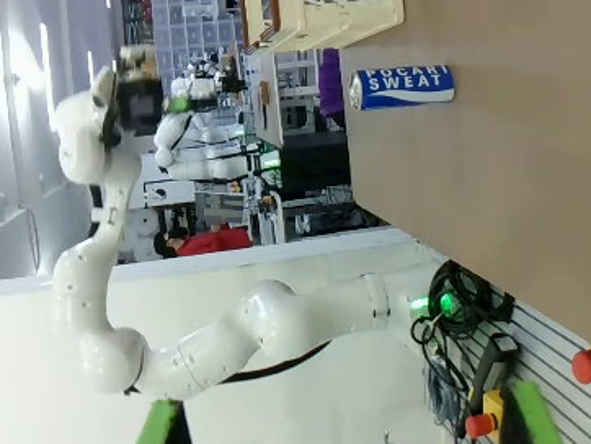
The can @ column 404, row 88 and the spot at pixel column 270, row 288 sit about 0.51 metres from each other.
Of the spot at pixel column 270, row 288 and the can @ column 404, row 88, the one sitting further away is the spot at pixel column 270, row 288.
Taking the spot at pixel column 79, row 392 as the reference, the spot at pixel column 62, row 59 is farther away by 2.97 metres.
